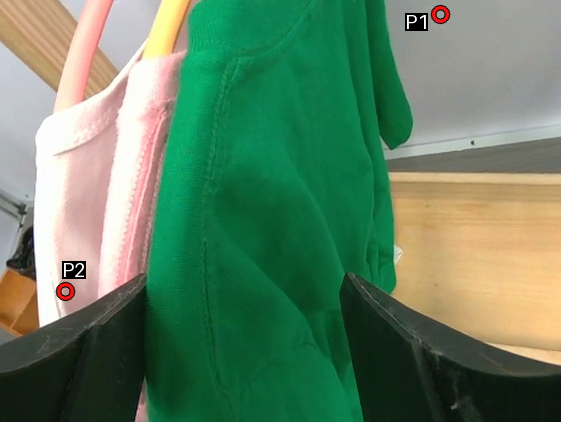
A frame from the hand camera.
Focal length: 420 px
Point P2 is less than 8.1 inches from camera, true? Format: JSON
{"value": true}
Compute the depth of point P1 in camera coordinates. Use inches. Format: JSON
{"value_in": 19.4}
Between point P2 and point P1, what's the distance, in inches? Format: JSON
{"value_in": 19.4}
